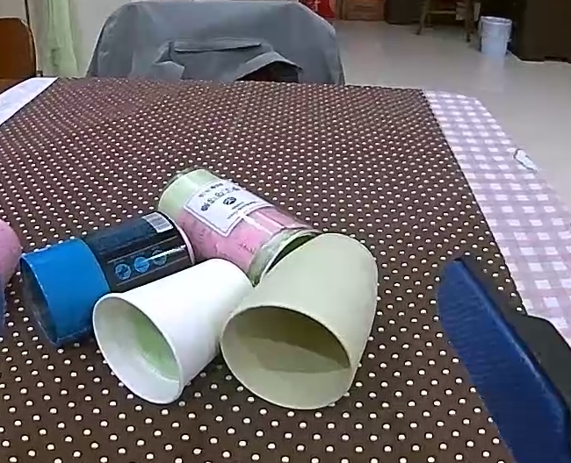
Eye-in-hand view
### What's the difference between how far point (x=563, y=131) is and how far point (x=316, y=340) is from the camera?
209.9 cm

### I need the depth offset of point (x=134, y=87) relative to point (x=208, y=272), please.
46.1 cm

### For this image, determine the depth of point (x=457, y=382).
33.5 cm

